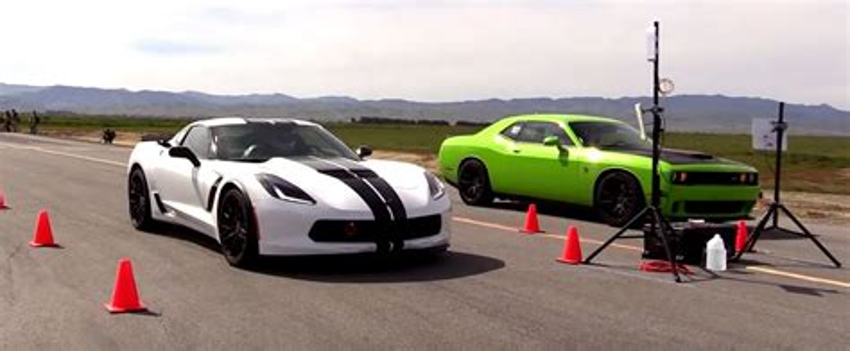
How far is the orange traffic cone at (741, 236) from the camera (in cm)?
977.0
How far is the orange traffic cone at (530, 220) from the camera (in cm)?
1089.1
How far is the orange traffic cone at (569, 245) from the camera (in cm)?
849.2
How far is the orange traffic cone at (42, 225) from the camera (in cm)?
914.8
